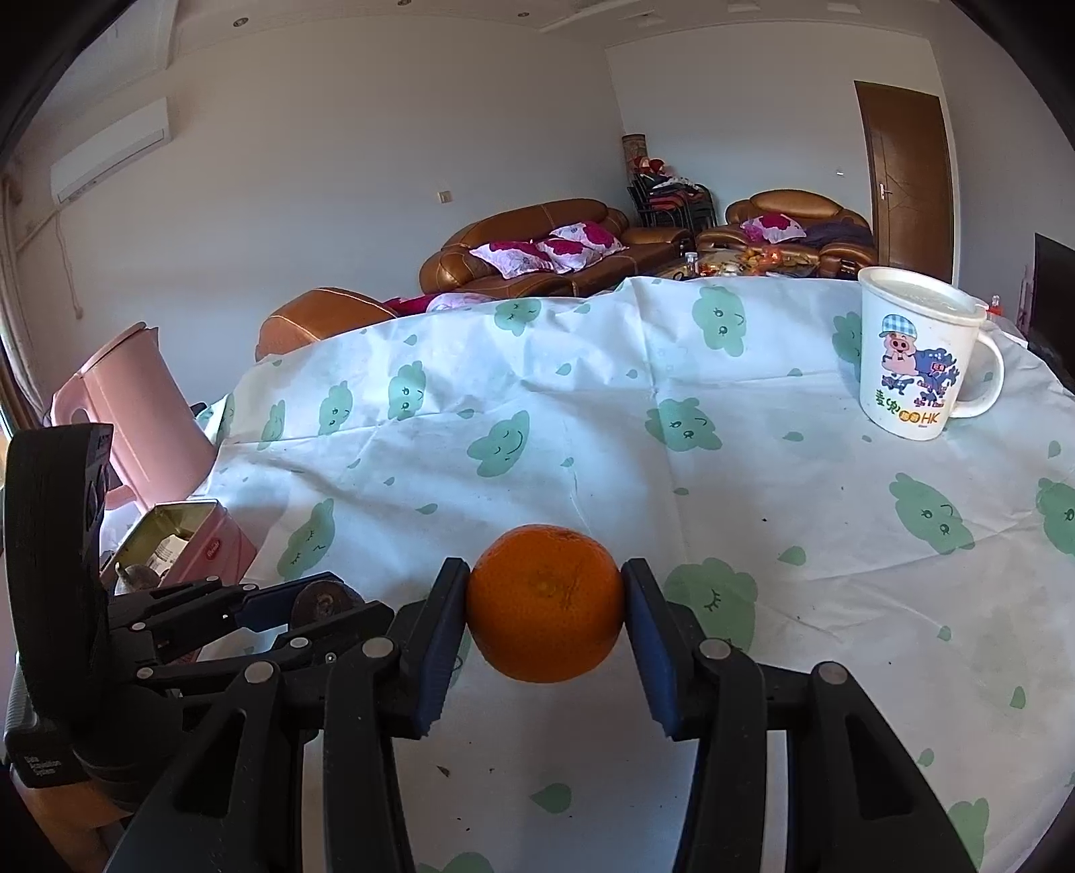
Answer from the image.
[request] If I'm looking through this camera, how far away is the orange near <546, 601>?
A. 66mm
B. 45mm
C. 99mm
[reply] C
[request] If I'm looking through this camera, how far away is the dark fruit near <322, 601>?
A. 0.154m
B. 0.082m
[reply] A
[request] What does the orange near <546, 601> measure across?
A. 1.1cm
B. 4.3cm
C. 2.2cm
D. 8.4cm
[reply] B
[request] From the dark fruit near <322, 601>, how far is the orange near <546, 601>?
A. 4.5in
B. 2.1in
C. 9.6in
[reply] A
